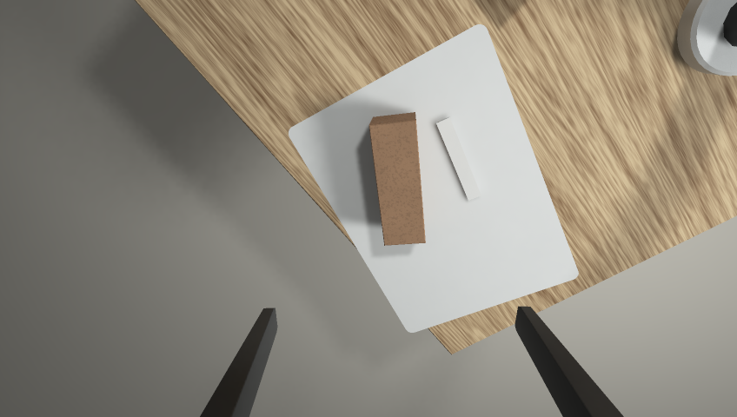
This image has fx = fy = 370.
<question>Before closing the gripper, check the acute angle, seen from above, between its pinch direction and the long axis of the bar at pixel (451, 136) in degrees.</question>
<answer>64 deg</answer>
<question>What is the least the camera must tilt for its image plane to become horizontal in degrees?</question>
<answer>25 deg</answer>
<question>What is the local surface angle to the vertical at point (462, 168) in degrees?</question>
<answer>90 deg</answer>
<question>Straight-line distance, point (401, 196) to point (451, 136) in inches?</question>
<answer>3 inches</answer>
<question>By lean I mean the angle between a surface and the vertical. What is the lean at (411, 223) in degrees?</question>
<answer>90 deg</answer>
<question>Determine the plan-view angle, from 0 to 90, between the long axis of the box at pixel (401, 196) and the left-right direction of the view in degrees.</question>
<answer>83 deg</answer>
